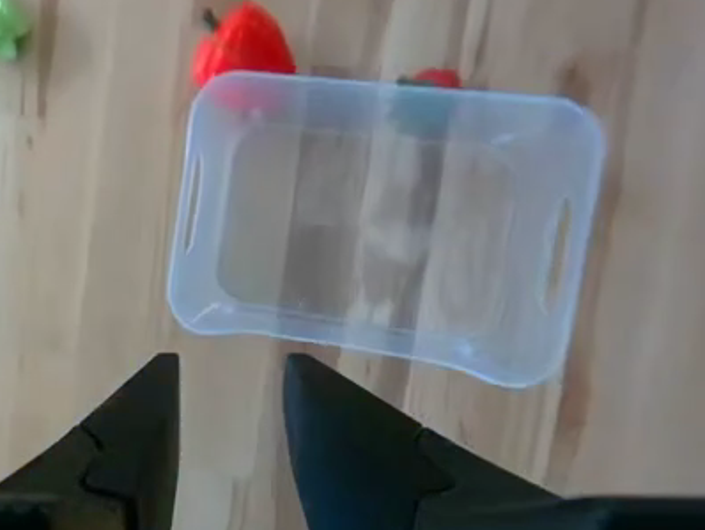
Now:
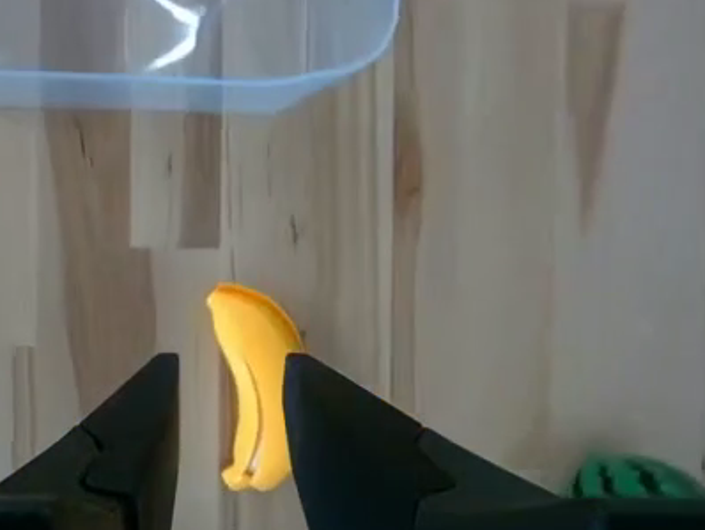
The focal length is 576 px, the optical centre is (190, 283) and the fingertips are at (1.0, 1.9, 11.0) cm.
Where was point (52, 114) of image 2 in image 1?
[283, 339]
